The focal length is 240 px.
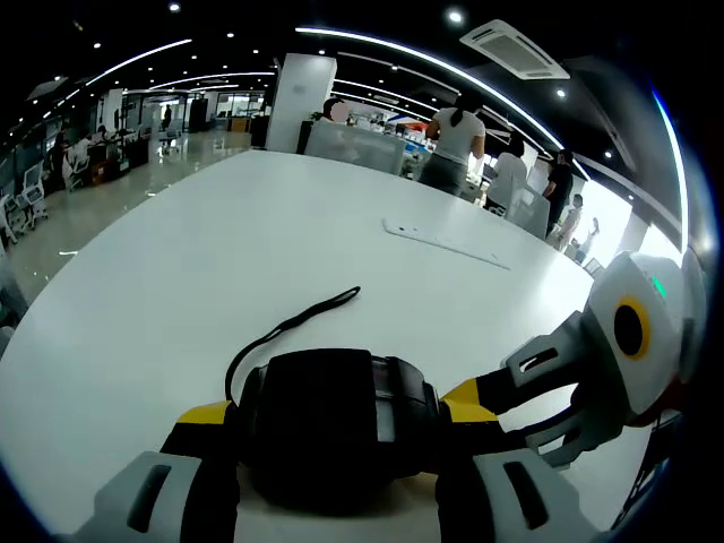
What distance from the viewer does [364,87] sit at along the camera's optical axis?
430.7 centimetres

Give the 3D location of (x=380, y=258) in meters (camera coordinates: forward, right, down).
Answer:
(0.307, 0.040, -0.035)

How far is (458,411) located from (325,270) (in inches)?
7.89

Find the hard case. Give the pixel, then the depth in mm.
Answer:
(334,441), 58 mm

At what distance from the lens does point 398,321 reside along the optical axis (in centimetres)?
22.5

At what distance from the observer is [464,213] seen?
2.166 ft

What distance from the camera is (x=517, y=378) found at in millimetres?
112

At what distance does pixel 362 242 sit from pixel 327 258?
7.3cm

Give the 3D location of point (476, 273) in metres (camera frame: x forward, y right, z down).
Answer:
(0.356, 0.210, -0.020)

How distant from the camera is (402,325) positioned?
0.22 metres

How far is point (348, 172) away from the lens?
67.1cm

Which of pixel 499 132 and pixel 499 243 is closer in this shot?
pixel 499 243

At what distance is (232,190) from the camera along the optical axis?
0.38m

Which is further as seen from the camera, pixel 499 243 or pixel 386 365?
pixel 499 243

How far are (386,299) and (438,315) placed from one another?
0.201 feet

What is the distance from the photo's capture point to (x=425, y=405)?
0.08 metres

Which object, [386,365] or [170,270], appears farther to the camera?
[170,270]

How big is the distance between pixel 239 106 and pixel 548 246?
5.90 metres
